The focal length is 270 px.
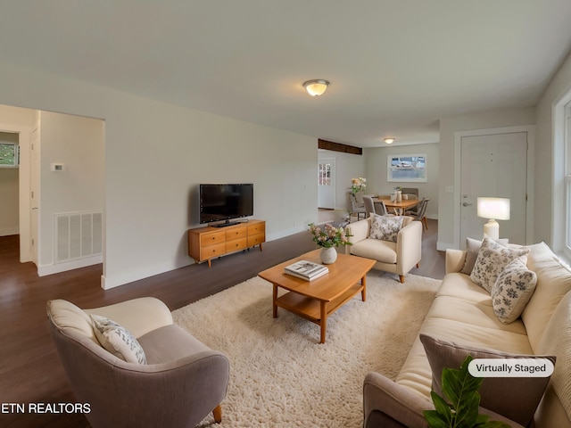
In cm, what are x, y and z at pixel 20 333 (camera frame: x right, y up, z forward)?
(-233, -105, 242)

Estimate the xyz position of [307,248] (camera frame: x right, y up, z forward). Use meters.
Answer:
(0.42, -0.65, 5.23)

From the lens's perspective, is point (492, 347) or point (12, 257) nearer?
point (492, 347)

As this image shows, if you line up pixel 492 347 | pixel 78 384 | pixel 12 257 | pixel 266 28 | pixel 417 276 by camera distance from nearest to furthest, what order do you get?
pixel 78 384 → pixel 492 347 → pixel 266 28 → pixel 417 276 → pixel 12 257

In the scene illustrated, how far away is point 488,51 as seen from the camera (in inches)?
94.7

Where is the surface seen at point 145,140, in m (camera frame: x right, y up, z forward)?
(-1.88, 0.99, 3.69)

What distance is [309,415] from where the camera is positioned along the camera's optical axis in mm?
1564

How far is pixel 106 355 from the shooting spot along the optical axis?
3.49 feet

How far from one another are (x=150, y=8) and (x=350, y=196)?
7.84 m

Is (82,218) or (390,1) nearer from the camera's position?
(390,1)

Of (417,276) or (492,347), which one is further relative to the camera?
(417,276)

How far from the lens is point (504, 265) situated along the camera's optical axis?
7.16ft

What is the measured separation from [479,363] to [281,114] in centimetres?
440

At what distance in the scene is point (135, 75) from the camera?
9.45ft

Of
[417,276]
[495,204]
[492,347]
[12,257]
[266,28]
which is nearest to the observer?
[492,347]

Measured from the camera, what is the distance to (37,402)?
169cm

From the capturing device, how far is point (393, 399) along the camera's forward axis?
955mm

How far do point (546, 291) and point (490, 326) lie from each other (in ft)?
1.23

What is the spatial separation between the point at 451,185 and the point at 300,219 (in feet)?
10.8

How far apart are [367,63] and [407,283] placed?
2.55 m

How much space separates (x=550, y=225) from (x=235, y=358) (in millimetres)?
3708

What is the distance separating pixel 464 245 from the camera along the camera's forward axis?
4863 millimetres

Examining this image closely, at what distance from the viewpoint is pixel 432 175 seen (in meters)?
8.61
